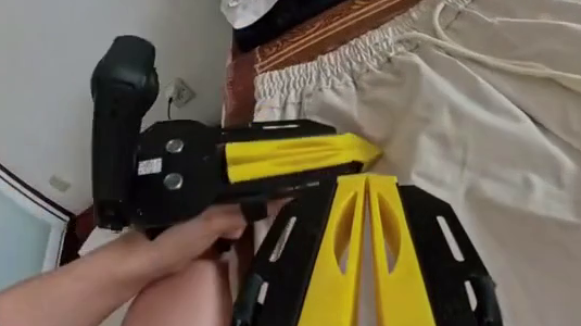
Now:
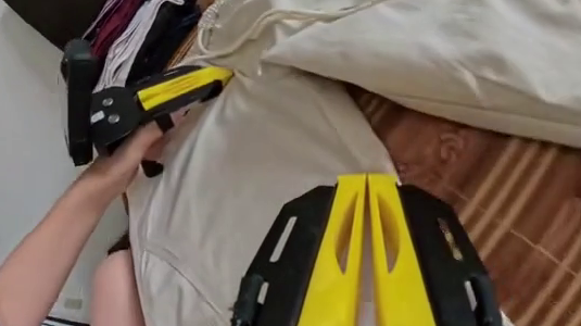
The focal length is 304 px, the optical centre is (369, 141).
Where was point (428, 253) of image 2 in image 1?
on the gripper
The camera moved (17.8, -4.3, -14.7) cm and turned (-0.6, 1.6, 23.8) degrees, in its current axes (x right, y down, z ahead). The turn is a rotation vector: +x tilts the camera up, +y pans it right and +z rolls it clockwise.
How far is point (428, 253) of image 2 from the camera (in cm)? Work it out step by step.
In image 1: it moves with the camera, so can't triangulate
Estimated depth ≈ 8.0 cm
